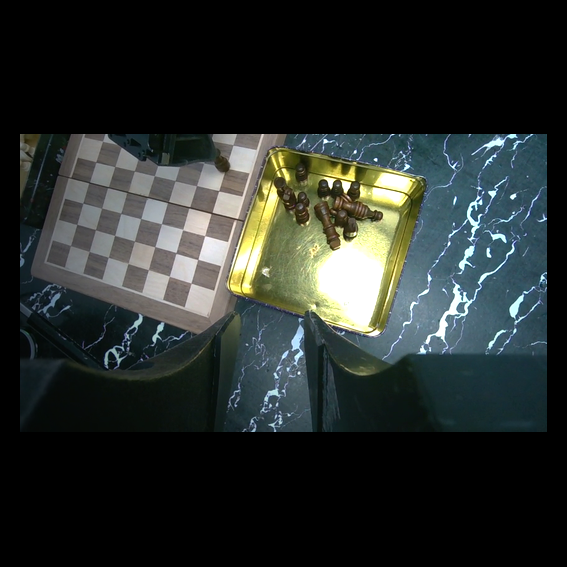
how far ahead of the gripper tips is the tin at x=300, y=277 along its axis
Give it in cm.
13.4 cm
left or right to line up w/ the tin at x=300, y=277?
right
